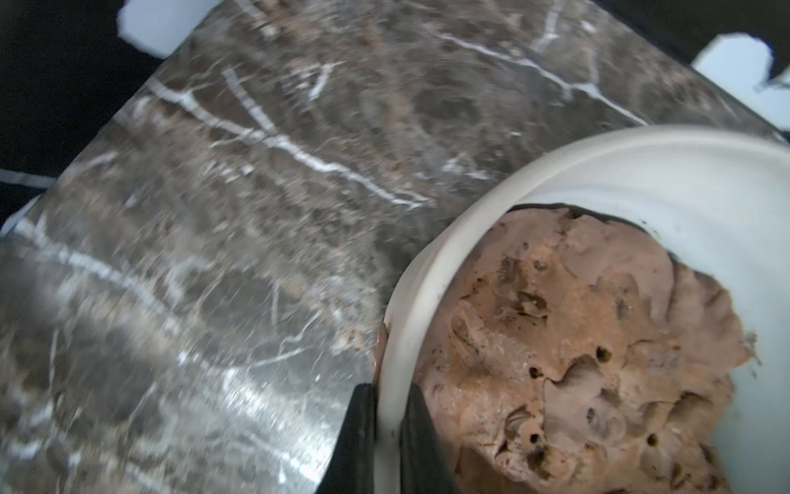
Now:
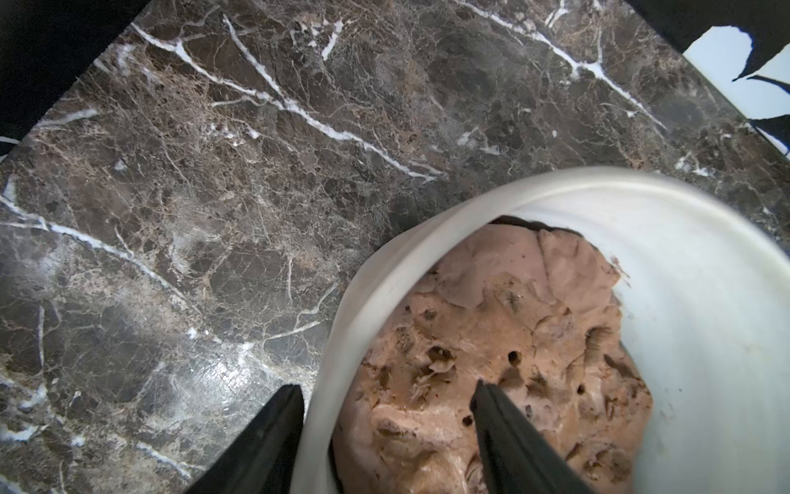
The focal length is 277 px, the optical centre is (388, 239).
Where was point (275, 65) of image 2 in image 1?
[269, 107]
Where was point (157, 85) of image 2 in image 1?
[165, 130]
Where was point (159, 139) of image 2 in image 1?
[163, 178]
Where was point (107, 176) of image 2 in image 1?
[118, 211]
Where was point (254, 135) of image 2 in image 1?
[247, 170]
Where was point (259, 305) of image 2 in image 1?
[245, 331]
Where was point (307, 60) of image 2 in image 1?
[298, 100]
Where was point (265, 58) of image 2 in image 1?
[261, 101]
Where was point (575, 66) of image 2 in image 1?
[568, 87]
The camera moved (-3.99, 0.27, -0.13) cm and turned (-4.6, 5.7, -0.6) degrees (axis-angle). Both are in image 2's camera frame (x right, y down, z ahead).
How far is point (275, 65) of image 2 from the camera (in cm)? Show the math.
In image 1: (269, 107)
Lens distortion: small, but non-square pixels can throw off triangulation
Depth by eye ≈ 24.6 cm
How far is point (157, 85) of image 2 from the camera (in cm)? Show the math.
In image 1: (165, 130)
Lens distortion: small, but non-square pixels can throw off triangulation
Depth by eye ≈ 23.1 cm
